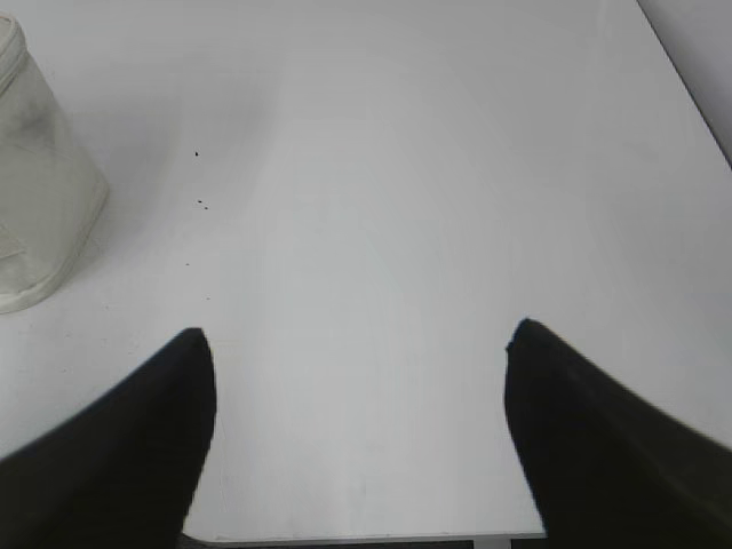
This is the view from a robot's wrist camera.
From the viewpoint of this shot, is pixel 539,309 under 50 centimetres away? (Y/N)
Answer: Y
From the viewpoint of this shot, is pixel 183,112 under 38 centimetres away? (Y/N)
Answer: N
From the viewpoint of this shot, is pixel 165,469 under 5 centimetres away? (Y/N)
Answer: N
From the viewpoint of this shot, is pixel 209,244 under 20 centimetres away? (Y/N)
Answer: N
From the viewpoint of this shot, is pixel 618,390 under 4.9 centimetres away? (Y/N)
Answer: N
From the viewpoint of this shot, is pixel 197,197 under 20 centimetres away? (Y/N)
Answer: N
